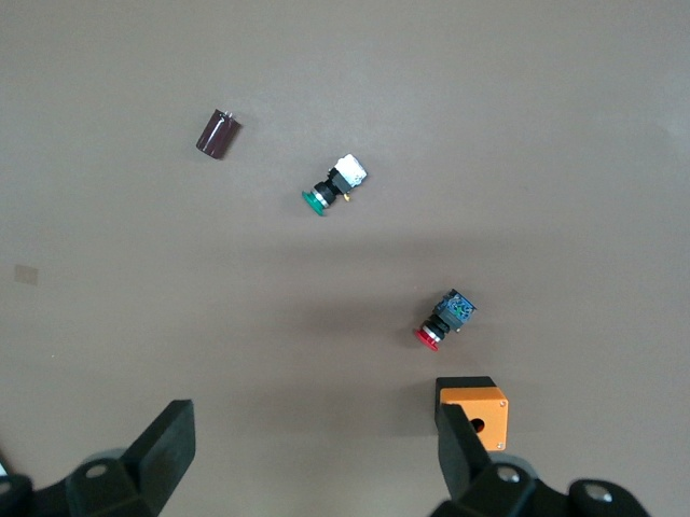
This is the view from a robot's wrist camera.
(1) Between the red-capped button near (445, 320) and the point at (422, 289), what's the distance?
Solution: 5.1 cm.
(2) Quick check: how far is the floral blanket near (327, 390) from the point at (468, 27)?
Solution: Not in view.
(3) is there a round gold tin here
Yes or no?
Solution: No.
